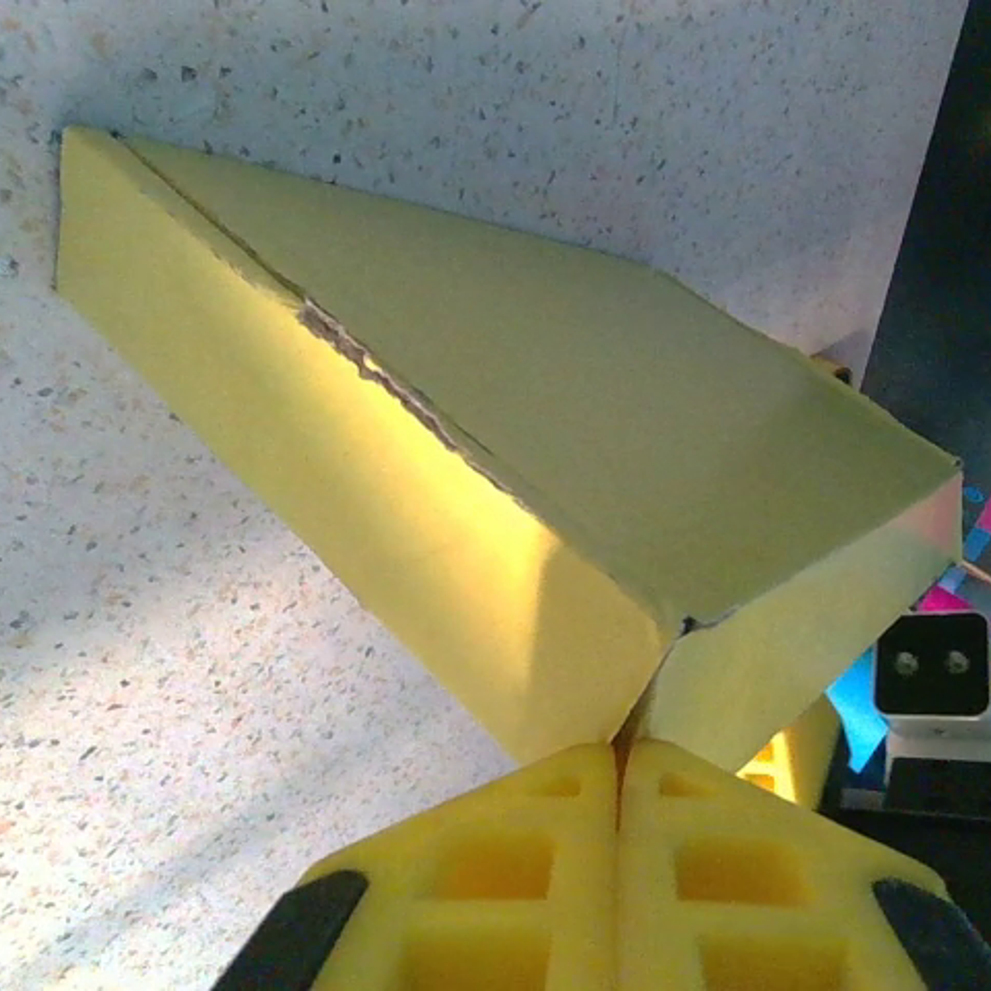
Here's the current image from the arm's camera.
vertical offset of the yellow thin-cardboard paper box at (597, 496) from the tool axis in the gripper frame?
Options: 2.4 centimetres up | 2.4 centimetres down
=> 2.4 centimetres up
How far is it, along the gripper's heading, from the fingertips to the yellow thin-cardboard paper box at (597, 496)?
Options: 2.7 centimetres | 5.4 centimetres
=> 2.7 centimetres
Estimate the left/right move needed to align the gripper with the yellow thin-cardboard paper box at (597, 496). [centimetres]
=> 0.3 centimetres left
